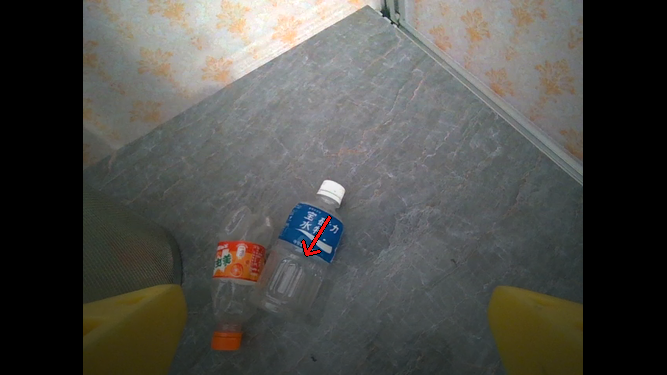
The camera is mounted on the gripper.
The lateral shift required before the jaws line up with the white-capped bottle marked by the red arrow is 3 centimeters to the left.
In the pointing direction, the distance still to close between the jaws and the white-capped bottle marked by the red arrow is 19 centimeters.
